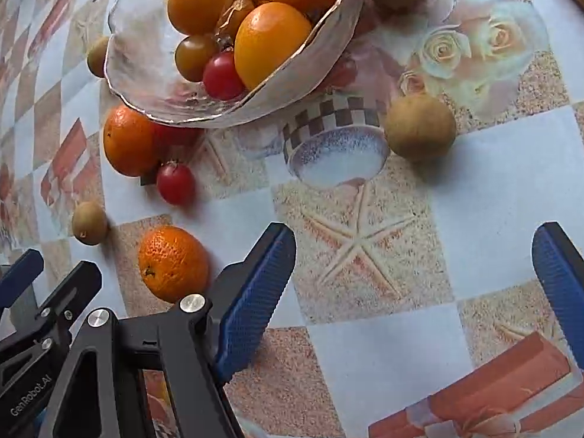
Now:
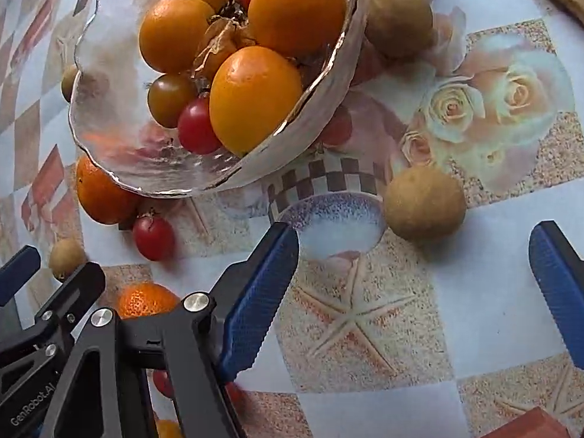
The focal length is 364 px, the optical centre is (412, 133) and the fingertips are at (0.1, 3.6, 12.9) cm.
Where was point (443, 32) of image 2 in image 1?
out of view
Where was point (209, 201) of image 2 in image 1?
[229, 146]
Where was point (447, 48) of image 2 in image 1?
[437, 3]
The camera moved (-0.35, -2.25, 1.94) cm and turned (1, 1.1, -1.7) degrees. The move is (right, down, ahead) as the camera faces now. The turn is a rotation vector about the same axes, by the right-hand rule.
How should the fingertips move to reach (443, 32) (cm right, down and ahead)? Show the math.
Same point in image 1: out of view, so can't triangulate
Depth: about 13.6 cm
Right of the camera = (x - centre x) * depth / focal length = (443 - 412) * 13.6 / 364 = 1.2 cm
Down from the camera = (y - centre y) * depth / focal length = (32 - 133) * 13.6 / 364 = -3.8 cm
Offset = (right, down, depth) - fingertips = (1.2, -3.8, 13.6) - (0.1, 3.6, 12.9) = (1.1, -7.4, 0.7) cm
Between the fingers? no
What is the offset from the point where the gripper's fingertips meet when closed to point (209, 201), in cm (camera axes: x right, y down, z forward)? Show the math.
Same point in image 1: (229, 146)
Lens distortion: too large to triangulate
Depth: about 13.4 cm
Right of the camera: about -8.5 cm
Down from the camera: about 2.9 cm
Offset = (right, down, depth) - fingertips = (-8.5, 2.9, 13.4) - (0.1, 3.6, 12.9) = (-8.6, -0.7, 0.5) cm
Between the fingers? no
